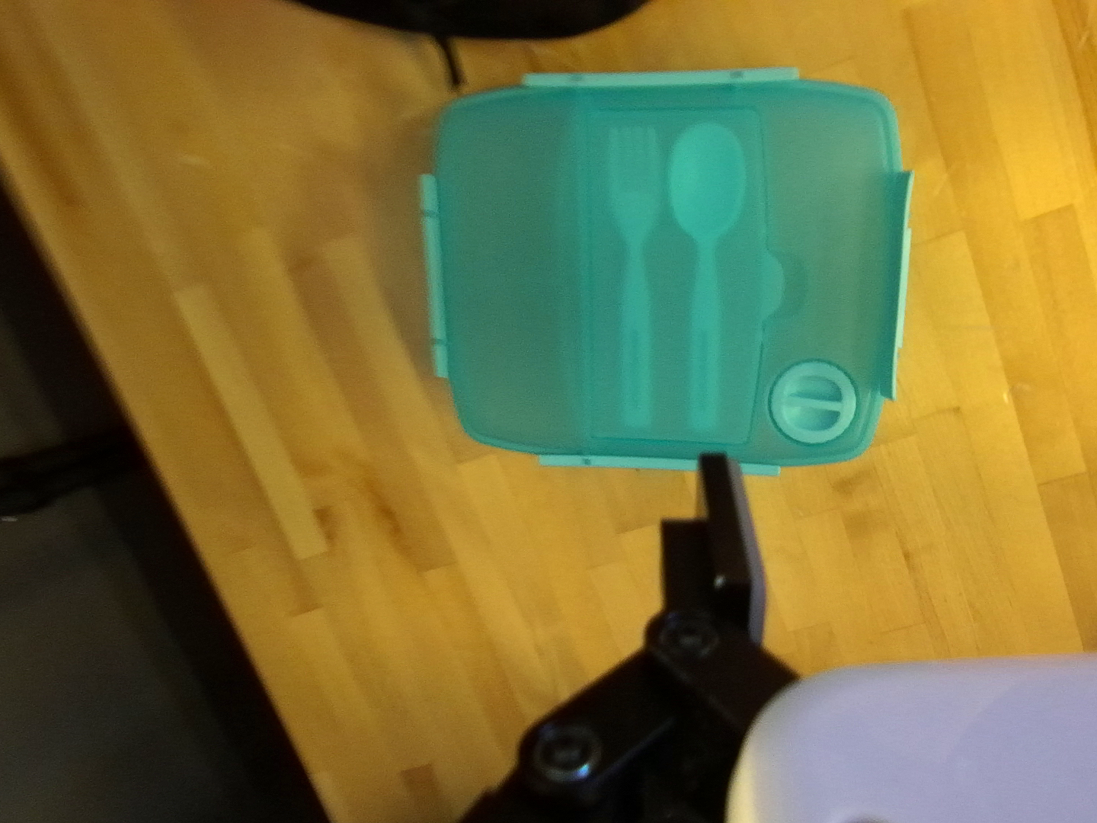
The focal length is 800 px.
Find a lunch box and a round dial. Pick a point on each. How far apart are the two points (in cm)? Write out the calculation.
Lunch box: at (525, 275), depth ≈ 41.4 cm
Round dial: at (813, 401), depth ≈ 39.9 cm
Offset across the image ≈ 16.0 cm
Depth offset = 41.4 - 39.9 = 1.5 cm
Straight-line distance = √(offset across the image² + depth offset²) = √(16.0² + 1.5²) = 16.1 cm
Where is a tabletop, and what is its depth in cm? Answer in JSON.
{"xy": [372, 641], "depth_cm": 57.5}
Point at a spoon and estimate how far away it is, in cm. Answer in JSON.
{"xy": [705, 275], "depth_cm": 39.4}
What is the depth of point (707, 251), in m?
0.391
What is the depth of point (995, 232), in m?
0.439
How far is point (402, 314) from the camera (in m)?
0.508
